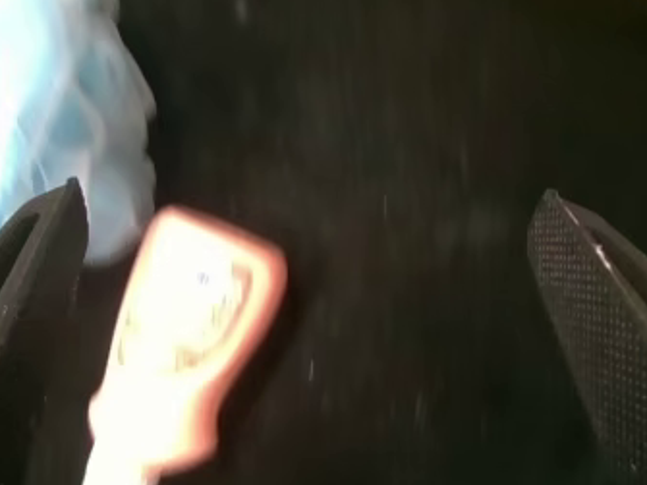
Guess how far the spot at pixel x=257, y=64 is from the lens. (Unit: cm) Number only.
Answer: 24.4
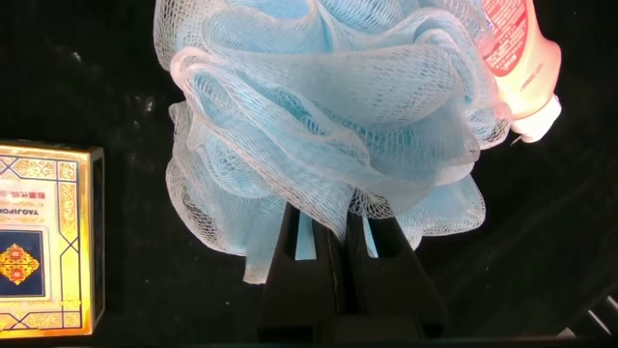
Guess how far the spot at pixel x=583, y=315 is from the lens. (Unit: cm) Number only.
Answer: 27.3
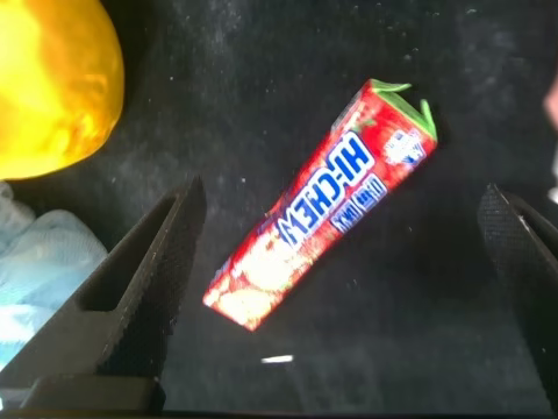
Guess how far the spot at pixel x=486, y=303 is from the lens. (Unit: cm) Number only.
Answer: 15.3
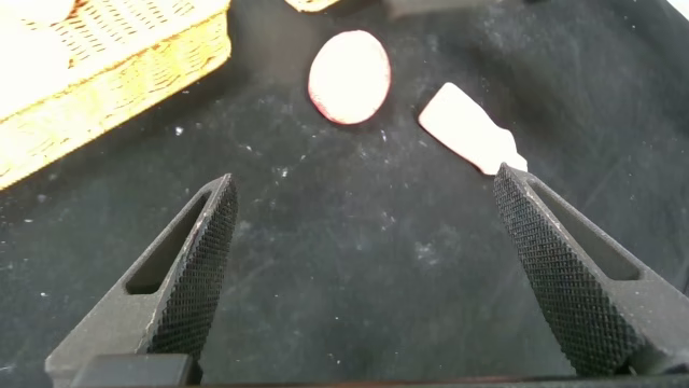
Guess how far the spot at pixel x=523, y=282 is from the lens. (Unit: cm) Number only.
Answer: 31.8
